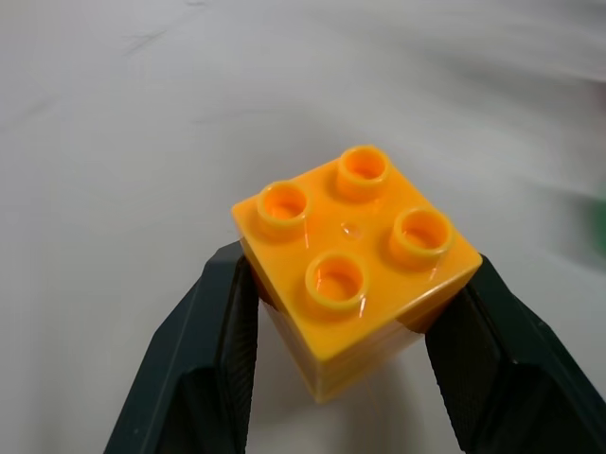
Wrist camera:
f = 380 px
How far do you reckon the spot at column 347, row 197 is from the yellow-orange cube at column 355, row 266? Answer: approx 0.018 metres
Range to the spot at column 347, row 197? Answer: Estimated at 0.077 metres.
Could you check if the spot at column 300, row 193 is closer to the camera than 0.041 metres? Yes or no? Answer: No
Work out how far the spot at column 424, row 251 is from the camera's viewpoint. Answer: Roughly 0.065 metres.
